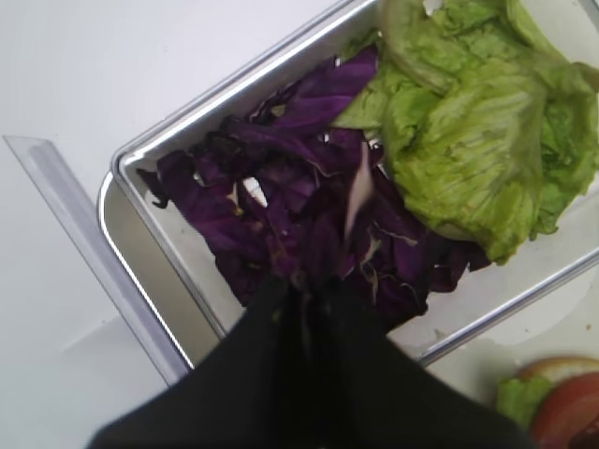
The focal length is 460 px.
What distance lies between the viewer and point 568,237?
218 mm

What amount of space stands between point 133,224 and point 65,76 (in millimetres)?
83

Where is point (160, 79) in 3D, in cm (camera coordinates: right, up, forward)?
(-6.9, 6.1, 22.7)

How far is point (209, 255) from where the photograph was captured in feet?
0.747

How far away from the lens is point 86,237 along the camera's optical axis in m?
0.231

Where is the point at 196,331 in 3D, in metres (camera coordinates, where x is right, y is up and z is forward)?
(-0.050, -0.062, 0.221)

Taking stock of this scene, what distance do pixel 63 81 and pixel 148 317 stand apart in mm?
125

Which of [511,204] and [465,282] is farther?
[465,282]

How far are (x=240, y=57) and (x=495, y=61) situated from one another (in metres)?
0.116

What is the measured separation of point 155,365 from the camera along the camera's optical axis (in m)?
0.232

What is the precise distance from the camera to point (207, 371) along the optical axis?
74 mm

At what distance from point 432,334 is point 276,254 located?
0.086m

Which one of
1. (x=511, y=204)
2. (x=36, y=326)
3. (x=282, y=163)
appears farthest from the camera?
(x=36, y=326)

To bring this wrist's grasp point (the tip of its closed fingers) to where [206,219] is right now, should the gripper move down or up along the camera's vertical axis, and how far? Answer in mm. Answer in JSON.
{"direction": "up", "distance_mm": 21}

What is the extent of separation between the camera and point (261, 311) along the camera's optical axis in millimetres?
96

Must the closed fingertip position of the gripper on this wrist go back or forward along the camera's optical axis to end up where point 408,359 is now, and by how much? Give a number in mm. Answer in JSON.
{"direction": "back", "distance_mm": 43}

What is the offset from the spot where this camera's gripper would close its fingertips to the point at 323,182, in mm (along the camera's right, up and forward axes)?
(9, 37, 84)

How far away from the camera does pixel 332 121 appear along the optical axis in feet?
0.679

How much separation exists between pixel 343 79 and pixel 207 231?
0.299 ft

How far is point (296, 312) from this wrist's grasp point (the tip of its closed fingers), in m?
0.009

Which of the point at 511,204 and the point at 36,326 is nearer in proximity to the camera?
the point at 511,204

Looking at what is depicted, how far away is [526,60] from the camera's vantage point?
0.642 ft

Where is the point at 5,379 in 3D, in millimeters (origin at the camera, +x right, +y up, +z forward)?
(-152, -90, 237)

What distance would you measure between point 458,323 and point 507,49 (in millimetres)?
127

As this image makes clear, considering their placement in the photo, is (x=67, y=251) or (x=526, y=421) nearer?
(x=526, y=421)

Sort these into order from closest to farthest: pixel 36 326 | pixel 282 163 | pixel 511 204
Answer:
pixel 511 204
pixel 282 163
pixel 36 326

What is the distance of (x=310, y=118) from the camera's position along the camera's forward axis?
0.664 ft
